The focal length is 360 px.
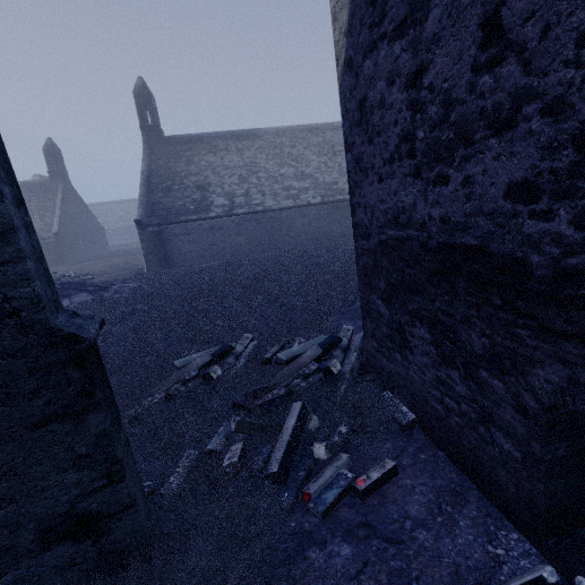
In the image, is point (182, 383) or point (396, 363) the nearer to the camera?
point (396, 363)

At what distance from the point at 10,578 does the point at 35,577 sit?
0.14m

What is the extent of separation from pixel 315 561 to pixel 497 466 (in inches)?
69.4

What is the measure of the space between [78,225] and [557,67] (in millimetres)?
48633

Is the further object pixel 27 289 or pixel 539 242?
pixel 27 289

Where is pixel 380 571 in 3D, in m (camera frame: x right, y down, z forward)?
(0.72, 2.23, 2.87)

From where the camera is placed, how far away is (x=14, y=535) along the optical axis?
2.56m

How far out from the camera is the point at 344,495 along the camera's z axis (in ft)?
12.0

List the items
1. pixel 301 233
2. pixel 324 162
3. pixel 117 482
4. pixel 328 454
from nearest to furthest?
1. pixel 117 482
2. pixel 328 454
3. pixel 301 233
4. pixel 324 162

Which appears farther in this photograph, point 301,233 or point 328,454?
point 301,233

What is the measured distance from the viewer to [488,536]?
9.77 feet

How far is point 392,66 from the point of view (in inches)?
137

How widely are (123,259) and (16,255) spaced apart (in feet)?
116

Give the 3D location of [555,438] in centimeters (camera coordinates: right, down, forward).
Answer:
(189, 104, 248)

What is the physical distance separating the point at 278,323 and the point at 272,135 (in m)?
24.1

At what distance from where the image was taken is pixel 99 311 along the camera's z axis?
11.9 metres

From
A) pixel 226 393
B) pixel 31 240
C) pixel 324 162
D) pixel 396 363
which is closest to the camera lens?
pixel 31 240

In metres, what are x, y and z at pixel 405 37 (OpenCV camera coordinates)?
(1.03, -2.29, 3.17)

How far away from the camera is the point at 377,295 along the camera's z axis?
498cm

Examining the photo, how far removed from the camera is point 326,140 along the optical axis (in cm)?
2830

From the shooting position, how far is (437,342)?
363cm

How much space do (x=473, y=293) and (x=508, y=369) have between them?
643 mm

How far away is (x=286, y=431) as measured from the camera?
14.0ft
